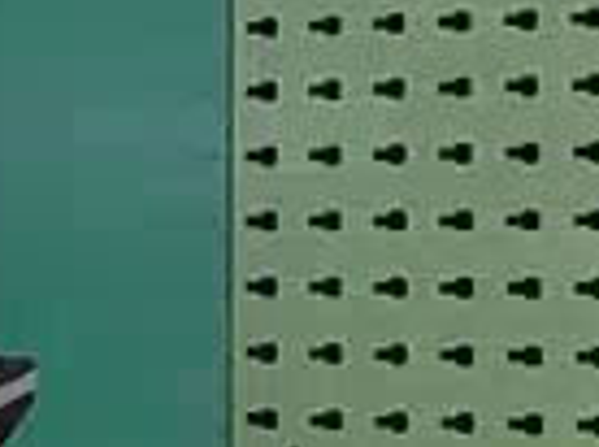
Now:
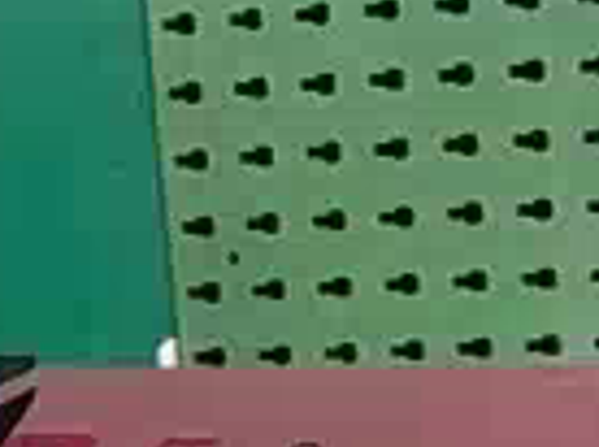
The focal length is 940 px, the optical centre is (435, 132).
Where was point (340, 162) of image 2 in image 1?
[406, 361]
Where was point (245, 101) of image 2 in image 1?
[318, 300]
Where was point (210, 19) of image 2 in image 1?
[292, 213]
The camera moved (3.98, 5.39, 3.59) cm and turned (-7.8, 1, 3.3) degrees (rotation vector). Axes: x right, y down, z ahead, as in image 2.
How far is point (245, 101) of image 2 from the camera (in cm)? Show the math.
Match in image 1: (318, 300)
Lens distortion: small
With the camera's turn undone = (318, 300) rotated by (7.8, -1, -3.3) degrees = (309, 177)
Disparity in y = 177 - 101 = 76 px
Pixels from centre = 177 - 132 = 45 px
Depth = (focal length * move down - pixels from centre * move ahead) / disparity = (940 * 5.39 - 45 * 3.59) / 76 = (5066.6 - 161.55) / 76 = 4905.05 / 76 = 64.5 cm
